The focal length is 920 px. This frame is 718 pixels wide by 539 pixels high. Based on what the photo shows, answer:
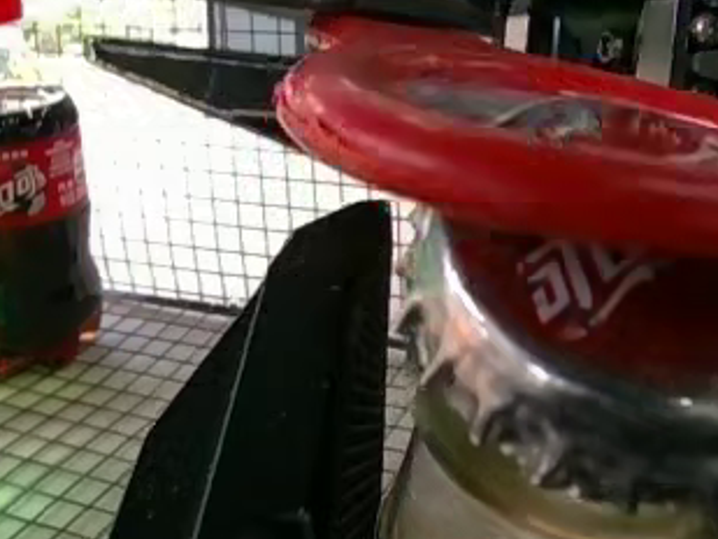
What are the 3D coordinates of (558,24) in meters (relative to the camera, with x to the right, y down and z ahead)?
(0.029, -0.036, 0.130)

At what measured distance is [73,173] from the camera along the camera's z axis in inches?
14.86

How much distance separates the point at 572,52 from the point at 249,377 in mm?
83

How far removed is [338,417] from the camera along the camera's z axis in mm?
70

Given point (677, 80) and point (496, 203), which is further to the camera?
point (677, 80)

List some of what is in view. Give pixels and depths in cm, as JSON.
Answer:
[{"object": "crown cap", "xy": [640, 328], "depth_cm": 6.3}]

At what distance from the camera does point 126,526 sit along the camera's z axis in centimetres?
6.7

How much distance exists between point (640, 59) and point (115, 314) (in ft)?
1.16

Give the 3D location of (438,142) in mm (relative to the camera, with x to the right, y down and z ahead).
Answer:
(5, -8, 61)

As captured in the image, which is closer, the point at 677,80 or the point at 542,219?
the point at 542,219

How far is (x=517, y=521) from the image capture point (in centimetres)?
7.1

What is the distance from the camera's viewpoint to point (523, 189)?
5.8cm

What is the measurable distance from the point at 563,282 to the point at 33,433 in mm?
328

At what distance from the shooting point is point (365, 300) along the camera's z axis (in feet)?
0.27

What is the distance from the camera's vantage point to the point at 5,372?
1.289ft

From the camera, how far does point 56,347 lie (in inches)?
15.66
